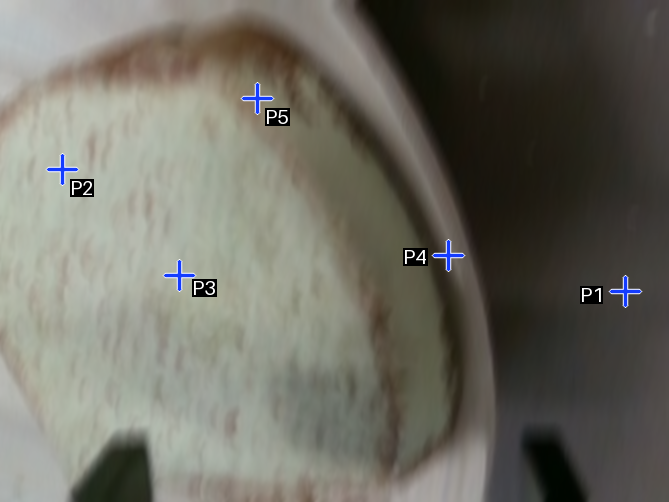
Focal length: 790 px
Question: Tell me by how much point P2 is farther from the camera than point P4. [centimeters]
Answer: Taking point P4 as the reference, point P2 is farther away by 3.1cm.

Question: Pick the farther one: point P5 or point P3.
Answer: Given point P5 and point P3, the farther one from the lens is point P3.

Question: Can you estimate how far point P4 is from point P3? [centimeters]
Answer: Point P3 and point P4 are 6.0cm apart.

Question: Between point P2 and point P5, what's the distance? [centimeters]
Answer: Point P2 and point P5 sit about 6.1cm from each other.

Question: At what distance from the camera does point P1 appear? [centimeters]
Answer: Relative to the camera, point P1 sits at a depth of 18.4cm.

